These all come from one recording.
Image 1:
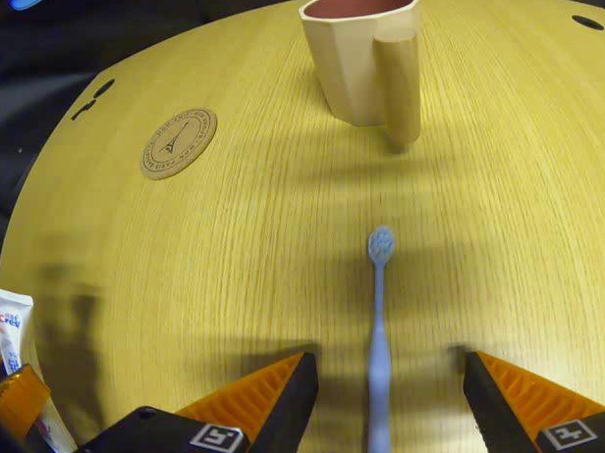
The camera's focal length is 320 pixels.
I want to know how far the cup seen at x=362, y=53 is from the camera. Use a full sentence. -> The image puts the cup seen at x=362, y=53 at a depth of 6.3in.
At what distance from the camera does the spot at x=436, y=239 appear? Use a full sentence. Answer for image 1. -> The camera sees the spot at x=436, y=239 at a depth of 6.5in.
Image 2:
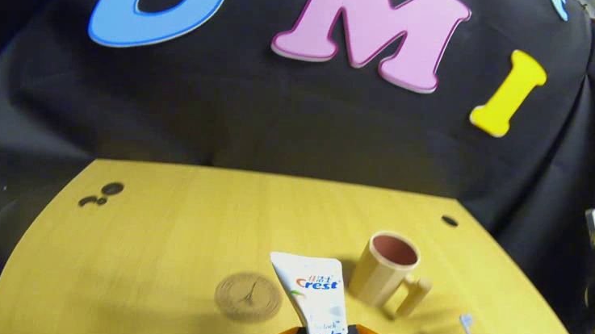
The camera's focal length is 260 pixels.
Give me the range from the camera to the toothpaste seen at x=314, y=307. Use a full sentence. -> The distance from the camera to the toothpaste seen at x=314, y=307 comes out to 4.4in.
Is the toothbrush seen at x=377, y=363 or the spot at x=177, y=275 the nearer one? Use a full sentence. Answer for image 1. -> Of the toothbrush seen at x=377, y=363 and the spot at x=177, y=275, the camera is closer to the toothbrush seen at x=377, y=363.
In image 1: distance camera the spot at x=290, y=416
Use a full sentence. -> Looking through the camera, the spot at x=290, y=416 is about 4.1in away.
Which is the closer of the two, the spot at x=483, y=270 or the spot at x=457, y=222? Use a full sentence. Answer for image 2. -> The nearer to the camera, of the spot at x=483, y=270 and the spot at x=457, y=222, is the spot at x=483, y=270.
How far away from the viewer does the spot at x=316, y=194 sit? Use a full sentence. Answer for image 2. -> The image puts the spot at x=316, y=194 at a depth of 22.5in.
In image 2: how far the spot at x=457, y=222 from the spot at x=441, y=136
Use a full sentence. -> The actual distance between the spot at x=457, y=222 and the spot at x=441, y=136 is close to 10.7in.
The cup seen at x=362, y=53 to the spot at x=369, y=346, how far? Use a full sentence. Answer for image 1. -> The actual distance between the cup seen at x=362, y=53 and the spot at x=369, y=346 is close to 7.5in.
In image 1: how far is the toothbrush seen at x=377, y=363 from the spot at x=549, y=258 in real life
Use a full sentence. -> The real-world distance between the spot at x=549, y=258 and the toothbrush seen at x=377, y=363 is approximately 4.7in.
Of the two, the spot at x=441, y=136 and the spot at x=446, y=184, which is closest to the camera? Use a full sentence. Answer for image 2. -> Out of the spot at x=441, y=136 and the spot at x=446, y=184, closest to the camera is the spot at x=441, y=136.
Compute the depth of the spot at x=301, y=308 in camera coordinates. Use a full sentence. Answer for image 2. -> The z-distance from the camera to the spot at x=301, y=308 is 4.4in.
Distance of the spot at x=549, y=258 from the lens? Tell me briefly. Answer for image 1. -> The spot at x=549, y=258 is at a depth of 5.4in.
